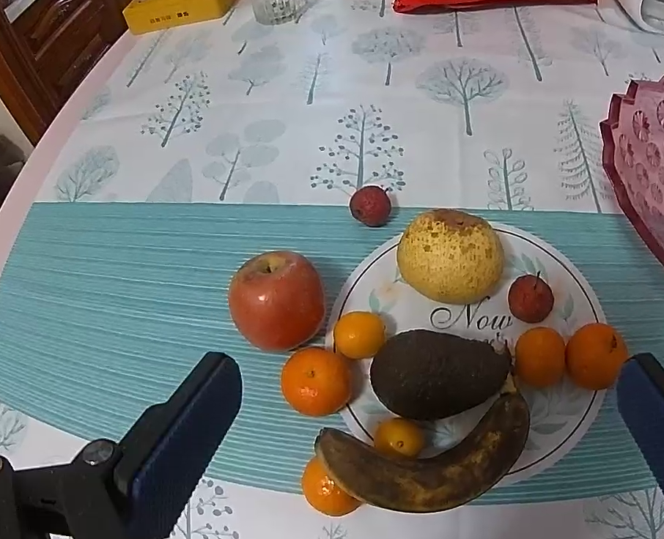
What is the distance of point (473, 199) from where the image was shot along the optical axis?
356mm

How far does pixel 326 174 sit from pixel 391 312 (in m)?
0.145

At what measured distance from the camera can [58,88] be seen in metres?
1.235

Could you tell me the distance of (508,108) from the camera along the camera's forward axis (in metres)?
0.404

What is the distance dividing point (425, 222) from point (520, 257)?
9.1cm

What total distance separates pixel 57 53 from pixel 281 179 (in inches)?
53.02

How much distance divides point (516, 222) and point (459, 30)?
29.6 centimetres

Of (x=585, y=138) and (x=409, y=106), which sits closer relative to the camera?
(x=585, y=138)

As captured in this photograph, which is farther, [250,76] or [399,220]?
[250,76]

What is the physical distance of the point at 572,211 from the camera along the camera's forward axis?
334 millimetres

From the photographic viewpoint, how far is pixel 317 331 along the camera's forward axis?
12.11 inches

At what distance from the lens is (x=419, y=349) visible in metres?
0.257

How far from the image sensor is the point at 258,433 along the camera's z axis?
29.5 cm

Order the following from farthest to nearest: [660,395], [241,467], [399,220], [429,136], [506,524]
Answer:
[429,136] > [399,220] > [241,467] > [506,524] > [660,395]

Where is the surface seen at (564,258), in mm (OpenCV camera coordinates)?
(178, -7, 315)

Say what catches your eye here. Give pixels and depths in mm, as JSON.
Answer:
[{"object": "apple", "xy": [276, 299], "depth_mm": 285}, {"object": "banana", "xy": [426, 471], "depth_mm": 227}, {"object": "avocado", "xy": [434, 376], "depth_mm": 248}, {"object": "cloth", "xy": [158, 271], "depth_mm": 375}, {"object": "yellow pear", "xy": [448, 254], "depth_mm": 274}, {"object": "white plate", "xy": [573, 291], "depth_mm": 301}]

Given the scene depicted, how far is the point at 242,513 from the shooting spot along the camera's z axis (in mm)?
269

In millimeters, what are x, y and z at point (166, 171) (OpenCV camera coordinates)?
(-174, -96, 436)
